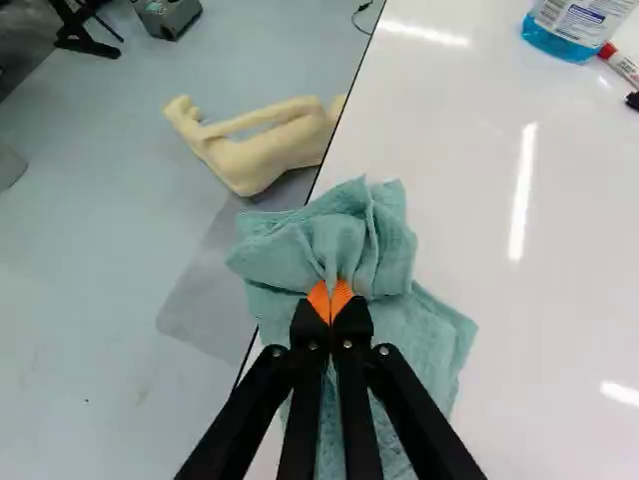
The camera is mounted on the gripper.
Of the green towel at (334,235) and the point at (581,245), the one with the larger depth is the point at (581,245).
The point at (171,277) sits 99.3 centimetres from the camera.
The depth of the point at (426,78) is 30.8 centimetres.
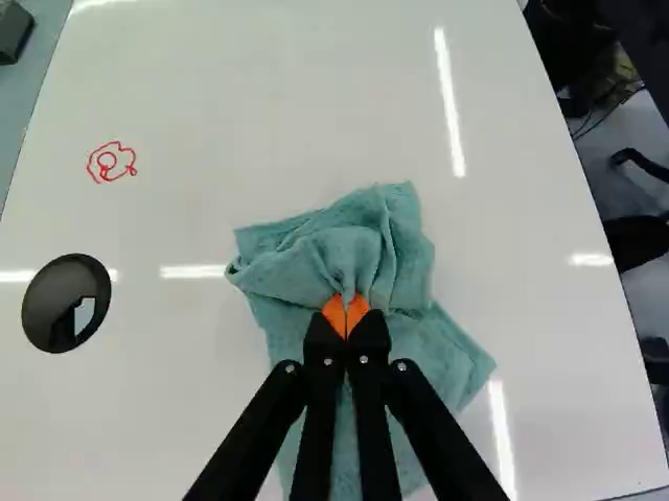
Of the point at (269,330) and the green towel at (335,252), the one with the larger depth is the point at (269,330).
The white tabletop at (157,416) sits 19.6 centimetres from the camera.
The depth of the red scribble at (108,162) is 25.3 centimetres.
